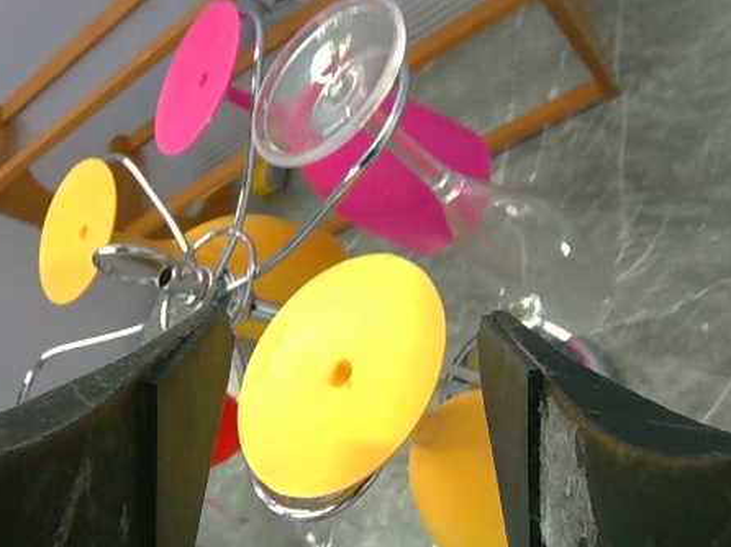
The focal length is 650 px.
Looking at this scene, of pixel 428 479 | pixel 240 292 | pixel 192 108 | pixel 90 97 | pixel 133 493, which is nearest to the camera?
pixel 133 493

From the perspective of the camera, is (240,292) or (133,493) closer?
(133,493)

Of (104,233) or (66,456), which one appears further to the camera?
(104,233)

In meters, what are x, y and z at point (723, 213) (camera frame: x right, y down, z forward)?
(0.260, -0.043, 0.457)

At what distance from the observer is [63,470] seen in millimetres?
74

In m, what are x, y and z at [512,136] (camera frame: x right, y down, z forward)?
(0.134, -0.125, 0.578)

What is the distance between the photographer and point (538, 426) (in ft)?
0.320

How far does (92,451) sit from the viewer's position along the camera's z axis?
8.1 cm

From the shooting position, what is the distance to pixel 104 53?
515 millimetres

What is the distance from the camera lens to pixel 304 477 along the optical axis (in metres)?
0.178

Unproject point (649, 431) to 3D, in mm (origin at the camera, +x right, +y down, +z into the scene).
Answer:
(33, 18, 75)

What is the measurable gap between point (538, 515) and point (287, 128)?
0.555 feet

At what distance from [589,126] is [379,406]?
17.47 inches

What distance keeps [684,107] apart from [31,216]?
0.575m

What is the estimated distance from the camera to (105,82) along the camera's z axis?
0.467 metres

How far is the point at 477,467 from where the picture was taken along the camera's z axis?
0.227m

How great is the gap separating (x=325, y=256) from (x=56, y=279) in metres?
0.157

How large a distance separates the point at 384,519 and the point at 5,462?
52.6 cm

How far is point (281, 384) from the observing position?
0.660ft

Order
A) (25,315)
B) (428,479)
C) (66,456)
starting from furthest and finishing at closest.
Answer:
(25,315) → (428,479) → (66,456)

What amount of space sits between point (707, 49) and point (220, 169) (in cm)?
42.4

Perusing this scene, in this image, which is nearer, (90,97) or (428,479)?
(428,479)

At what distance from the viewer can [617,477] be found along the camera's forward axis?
0.067m
